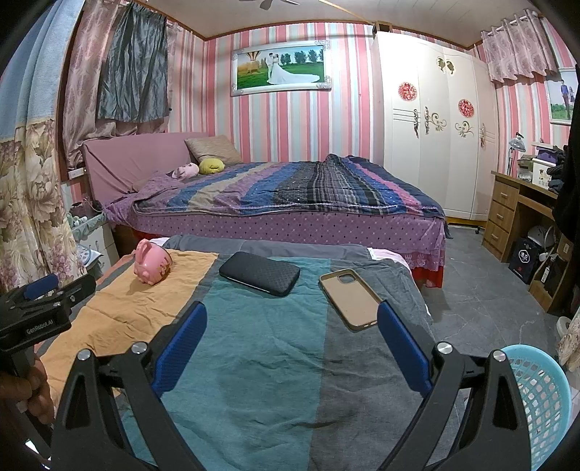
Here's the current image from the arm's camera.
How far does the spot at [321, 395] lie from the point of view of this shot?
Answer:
Close to 0.209 m.
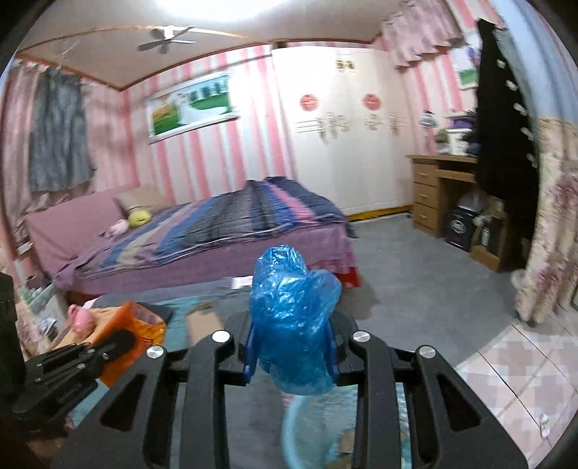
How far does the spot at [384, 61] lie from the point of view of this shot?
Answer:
Close to 1.933 m.
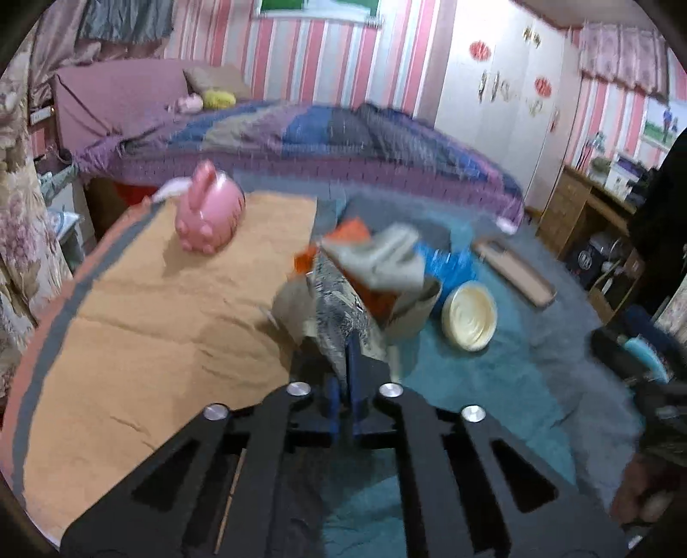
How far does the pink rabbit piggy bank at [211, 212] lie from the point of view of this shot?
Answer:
Close to 0.245 m.
